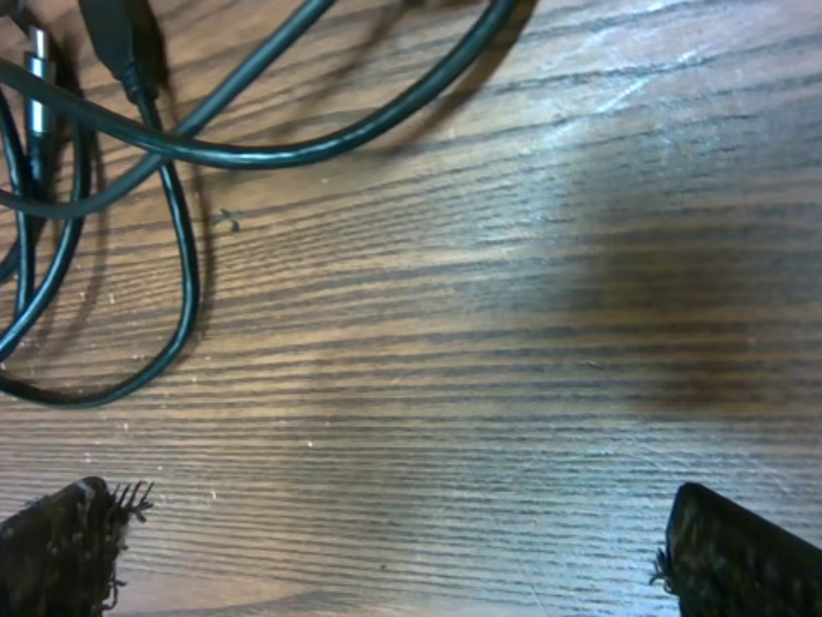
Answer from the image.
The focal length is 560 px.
- From the fingertips, how far forward (along the gripper axis) is the plug @ <136, 48>? Roughly is fine.
- 0.09 meters.
- Could you tell me the side and height adjustment to line the gripper up with the plug @ <136, 48>? Roughly is fine.
- Left by 0.07 meters; up by 0.07 meters.
